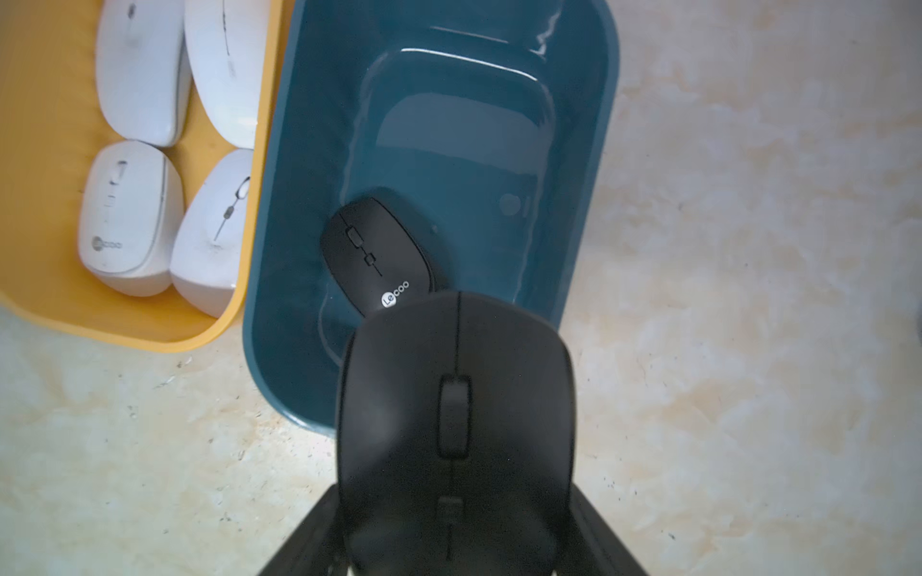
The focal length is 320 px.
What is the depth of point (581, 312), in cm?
22.6
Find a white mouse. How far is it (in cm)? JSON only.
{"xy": [225, 25], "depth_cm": 18.8}
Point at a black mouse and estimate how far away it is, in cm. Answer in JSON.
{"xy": [372, 255], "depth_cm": 20.4}
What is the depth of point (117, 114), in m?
0.208
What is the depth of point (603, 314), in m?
0.225
